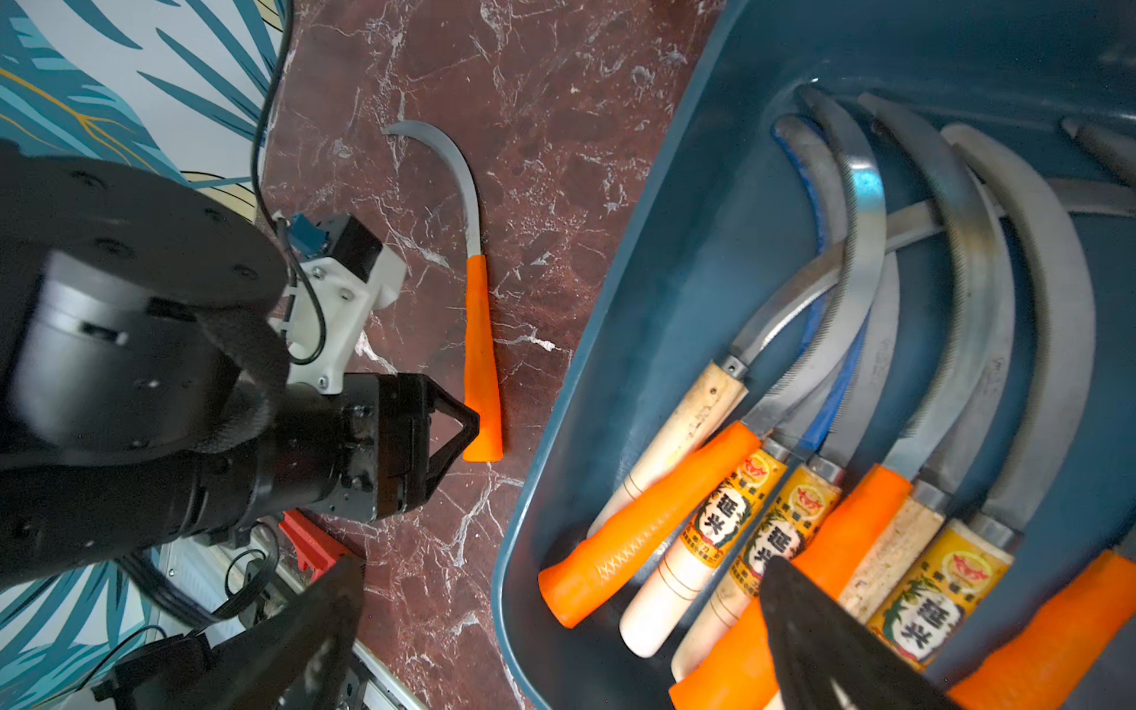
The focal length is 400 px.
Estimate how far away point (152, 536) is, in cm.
13.3
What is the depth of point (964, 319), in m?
0.172
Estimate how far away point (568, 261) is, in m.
0.278
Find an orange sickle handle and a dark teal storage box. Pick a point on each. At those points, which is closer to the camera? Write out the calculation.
Orange sickle handle: pixel (581, 583), depth ≈ 22.3 cm
Dark teal storage box: pixel (1012, 65), depth ≈ 16.6 cm
Comparison: 16.6 < 22.3
Answer: dark teal storage box
